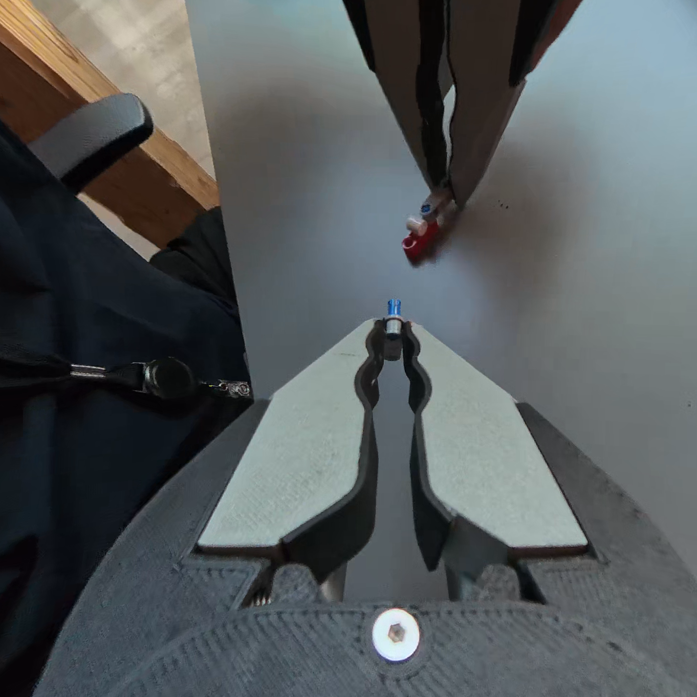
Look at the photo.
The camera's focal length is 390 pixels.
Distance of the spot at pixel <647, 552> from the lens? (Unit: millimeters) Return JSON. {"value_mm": 56}
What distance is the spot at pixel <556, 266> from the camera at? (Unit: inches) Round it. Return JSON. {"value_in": 7}
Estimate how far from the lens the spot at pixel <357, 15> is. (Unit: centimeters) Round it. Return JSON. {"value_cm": 16}
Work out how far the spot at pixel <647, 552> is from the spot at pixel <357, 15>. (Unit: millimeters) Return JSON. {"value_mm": 197}
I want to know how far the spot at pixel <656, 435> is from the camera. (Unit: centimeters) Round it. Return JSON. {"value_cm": 13}
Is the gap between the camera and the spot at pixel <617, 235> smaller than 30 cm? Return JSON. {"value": true}
